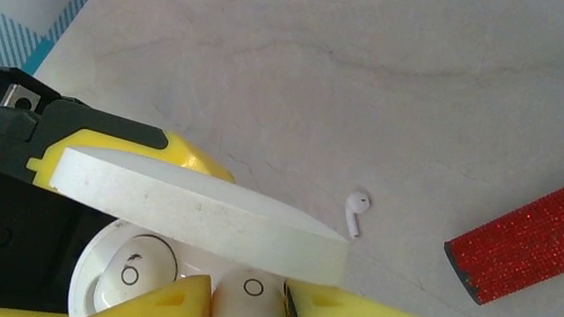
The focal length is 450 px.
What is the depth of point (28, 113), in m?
0.132
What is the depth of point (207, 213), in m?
0.067
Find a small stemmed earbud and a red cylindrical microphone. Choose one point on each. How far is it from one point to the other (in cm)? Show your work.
Small stemmed earbud: pixel (355, 208), depth ≈ 32.1 cm
Red cylindrical microphone: pixel (540, 239), depth ≈ 23.6 cm
Gap in the image plane ≈ 7.8 cm
Depth gap = 32.1 − 23.6 = 8.5 cm
Total distance = √(gap in the image plane² + depth gap²) = √(7.8² + 8.5²) = 11.5 cm
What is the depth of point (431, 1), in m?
0.350
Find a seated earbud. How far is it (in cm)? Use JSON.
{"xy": [129, 274], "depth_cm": 9.8}
